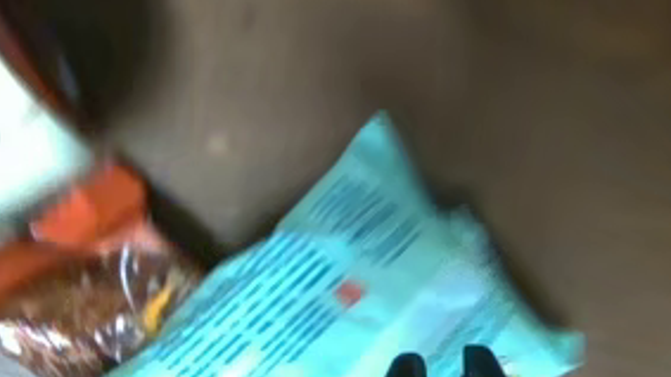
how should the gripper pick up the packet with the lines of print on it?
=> pinch it gently by a loose edge or corner so the soft packaging doesn't get crushed or torn.
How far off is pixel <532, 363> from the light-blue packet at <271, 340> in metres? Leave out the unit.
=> 0.068
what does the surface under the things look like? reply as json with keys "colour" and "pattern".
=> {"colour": "brownish grey", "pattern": "mostly plain"}
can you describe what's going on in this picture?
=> a blurry close-up shows a crinkled teal packet with dark lines of print and a small red mark, lying on a brownish surface. to its left is a shiny clear-looking package with brown contents and an orange-red part, with something whitish above it. two dark gripper tips poke in at the bottom edge.
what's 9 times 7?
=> it's 63
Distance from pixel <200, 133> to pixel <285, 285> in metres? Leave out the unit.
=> 0.048
